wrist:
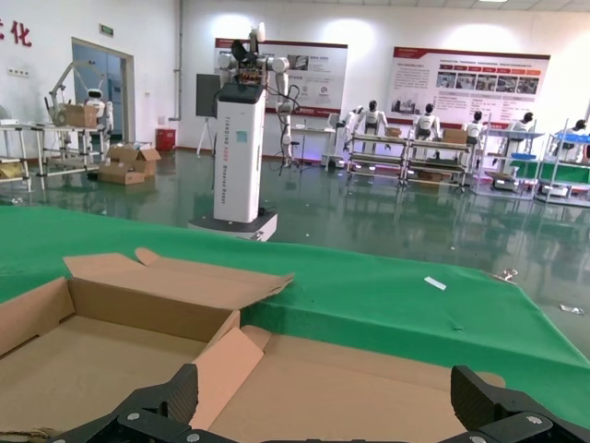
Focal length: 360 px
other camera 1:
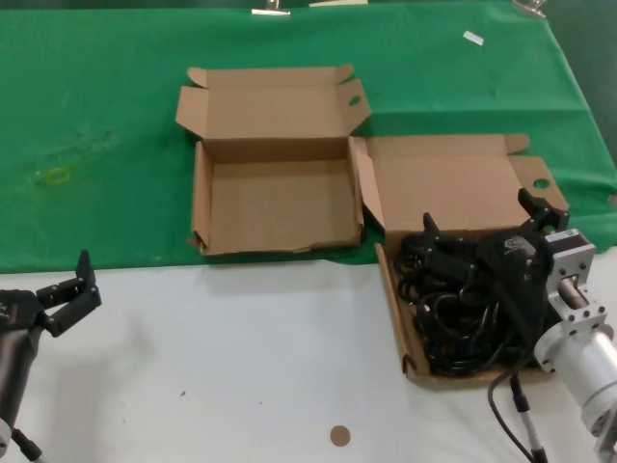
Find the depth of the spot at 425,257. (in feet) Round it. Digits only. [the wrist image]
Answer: 10
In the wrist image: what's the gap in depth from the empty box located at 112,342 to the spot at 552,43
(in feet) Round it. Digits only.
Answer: 17
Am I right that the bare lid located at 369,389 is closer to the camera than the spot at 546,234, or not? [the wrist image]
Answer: Yes
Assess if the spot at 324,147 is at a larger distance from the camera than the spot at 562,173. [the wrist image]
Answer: Yes
